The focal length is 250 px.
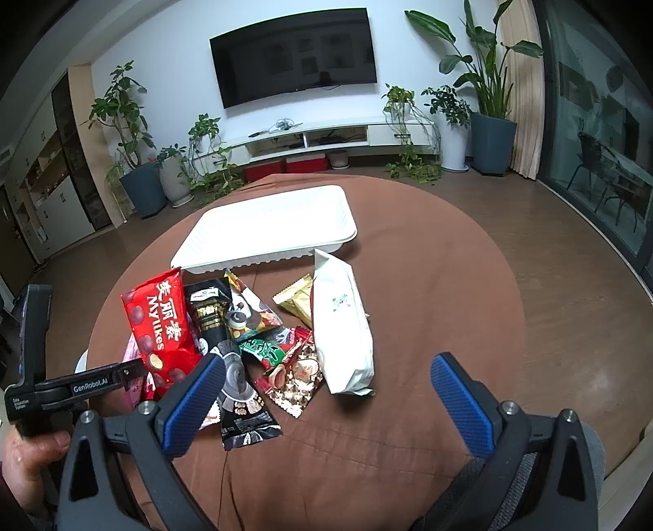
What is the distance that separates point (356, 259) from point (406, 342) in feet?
0.491

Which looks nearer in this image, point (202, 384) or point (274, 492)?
point (202, 384)

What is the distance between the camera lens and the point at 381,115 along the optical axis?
5.987ft

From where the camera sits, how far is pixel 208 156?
1819 mm

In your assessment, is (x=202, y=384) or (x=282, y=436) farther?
(x=282, y=436)

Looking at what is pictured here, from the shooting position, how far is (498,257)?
316mm

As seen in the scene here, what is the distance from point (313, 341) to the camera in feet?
0.733

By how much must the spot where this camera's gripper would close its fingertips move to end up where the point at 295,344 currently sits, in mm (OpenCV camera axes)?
(-31, 22, 103)

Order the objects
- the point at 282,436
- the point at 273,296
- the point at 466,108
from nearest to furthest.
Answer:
the point at 282,436, the point at 273,296, the point at 466,108

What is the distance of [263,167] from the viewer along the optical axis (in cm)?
203.1

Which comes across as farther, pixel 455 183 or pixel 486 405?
pixel 455 183

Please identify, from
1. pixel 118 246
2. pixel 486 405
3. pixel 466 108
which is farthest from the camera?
pixel 118 246

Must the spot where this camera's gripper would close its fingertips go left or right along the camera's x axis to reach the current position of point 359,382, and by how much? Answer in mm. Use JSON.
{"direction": "right", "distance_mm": 25}

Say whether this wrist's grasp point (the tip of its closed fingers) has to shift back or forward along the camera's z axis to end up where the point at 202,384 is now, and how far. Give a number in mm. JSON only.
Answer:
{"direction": "back", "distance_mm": 48}

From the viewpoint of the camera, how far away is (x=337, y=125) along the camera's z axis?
171.2 cm

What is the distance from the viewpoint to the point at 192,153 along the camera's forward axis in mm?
1840

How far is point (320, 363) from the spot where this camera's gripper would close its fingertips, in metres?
0.082

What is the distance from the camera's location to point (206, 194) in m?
2.090

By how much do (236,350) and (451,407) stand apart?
0.189 m

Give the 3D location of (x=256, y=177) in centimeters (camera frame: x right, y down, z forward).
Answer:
(-64.0, -97.1, 209.1)

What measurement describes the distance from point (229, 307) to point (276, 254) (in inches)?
4.54

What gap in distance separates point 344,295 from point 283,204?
0.992 ft

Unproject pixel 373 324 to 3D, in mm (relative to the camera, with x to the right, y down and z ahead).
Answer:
(50, 44, 264)

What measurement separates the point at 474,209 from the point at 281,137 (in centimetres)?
168.2

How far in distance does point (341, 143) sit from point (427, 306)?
6.413ft

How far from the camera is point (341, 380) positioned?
0.181 m

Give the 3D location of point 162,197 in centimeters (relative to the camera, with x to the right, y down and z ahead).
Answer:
(-169.8, -88.5, 207.6)
